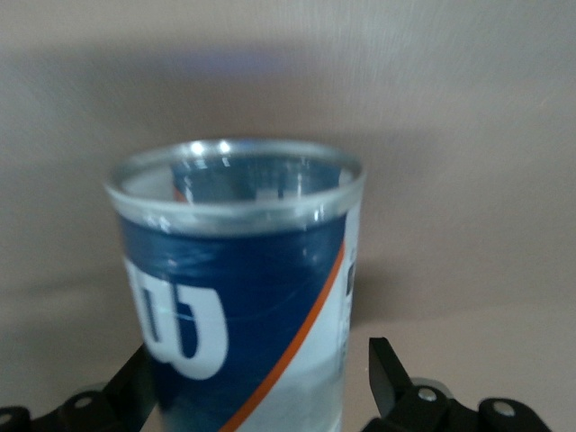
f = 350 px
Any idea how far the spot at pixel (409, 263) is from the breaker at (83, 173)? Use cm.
not in the image
Quick one: depth of the spot at pixel (522, 17)? Use cm.
12.9 cm
Is it the case that the can at (243, 270) lies farther from the camera than the spot at pixel (53, 144)? True or false?
false
what's the real distance the spot at pixel (136, 142) to the spot at pixel (502, 139)
Use cm.
15.2 cm
